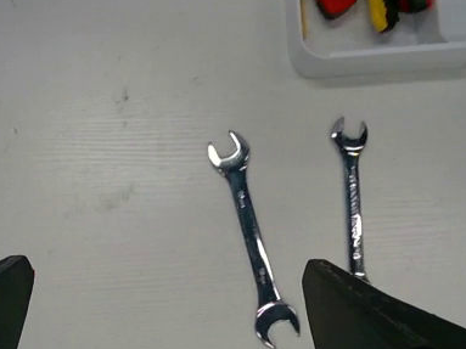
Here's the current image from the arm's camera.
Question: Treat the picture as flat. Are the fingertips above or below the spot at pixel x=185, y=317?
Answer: above

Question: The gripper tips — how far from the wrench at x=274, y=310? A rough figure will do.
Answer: approx. 0.24 m

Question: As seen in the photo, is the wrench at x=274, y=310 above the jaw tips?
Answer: no

